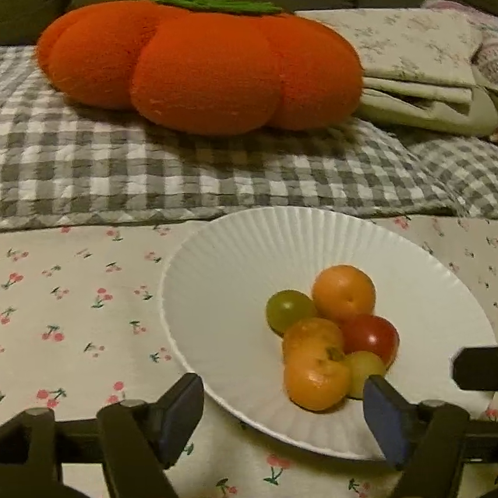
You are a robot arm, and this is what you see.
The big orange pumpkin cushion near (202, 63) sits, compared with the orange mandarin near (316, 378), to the left in the photo.
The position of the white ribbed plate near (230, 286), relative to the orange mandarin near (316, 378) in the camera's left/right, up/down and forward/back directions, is 5 cm left, 4 cm up and 7 cm forward.
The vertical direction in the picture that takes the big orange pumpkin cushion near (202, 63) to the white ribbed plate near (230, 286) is down.
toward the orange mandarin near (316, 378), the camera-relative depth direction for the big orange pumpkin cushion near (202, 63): closer
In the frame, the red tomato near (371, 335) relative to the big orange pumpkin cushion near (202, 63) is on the right.
